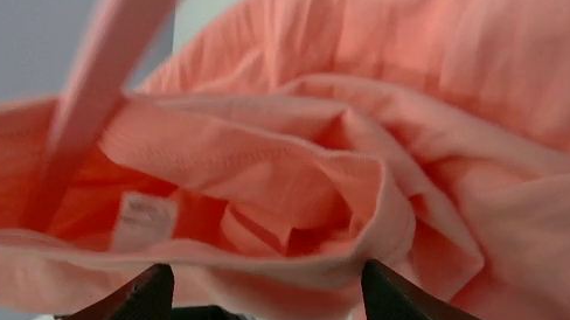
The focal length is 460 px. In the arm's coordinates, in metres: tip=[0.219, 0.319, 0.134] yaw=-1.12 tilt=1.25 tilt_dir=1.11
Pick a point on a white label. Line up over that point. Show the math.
White label: pixel (145, 209)
Where the gripper would land: (269, 263)
Gap right in the picture ≈ -0.049 m
Gap up in the picture ≈ 0.017 m
Picture right, in the arm's axes = (cos(yaw), sin(yaw)) = (cos(-1.12), sin(-1.12)) = (0.436, -0.900)
Picture up, in the arm's axes = (-sin(yaw), cos(yaw)) = (0.900, 0.436)
Move = gap right × picture right + gap up × picture up = -0.049 × (0.436, -0.900) + 0.017 × (0.900, 0.436) = (-0.006, 0.052) m
Target = tip + move = (0.219, 0.319) + (-0.006, 0.052) = (0.213, 0.371) m
Distance to move = √((-0.006)² + 0.052²) = 0.052 m
Lined up to begin with (within 0.02 m)? 0.052 ≥ 0.02, so no
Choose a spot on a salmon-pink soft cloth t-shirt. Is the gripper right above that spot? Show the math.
Salmon-pink soft cloth t-shirt: pixel (433, 125)
Where the gripper would land: (269, 263)
Gap right in the picture ≈ 0.017 m
Gap up in the picture ≈ 0.046 m
Picture right, in the arm's axes = (cos(yaw), sin(yaw)) = (cos(-1.12), sin(-1.12)) = (0.436, -0.900)
Picture up, in the arm's axes = (-sin(yaw), cos(yaw)) = (0.900, 0.436)
Move = gap right × picture right + gap up × picture up = 0.017 × (0.436, -0.900) + 0.046 × (0.900, 0.436) = (0.049, 0.005) m
Target = tip + move = (0.219, 0.319) + (0.049, 0.005) = (0.268, 0.324) m
Distance to move = √(0.049² + 0.005²) = 0.049 m
Lined up (within 0.02 m)? 0.049 ≥ 0.02, so no
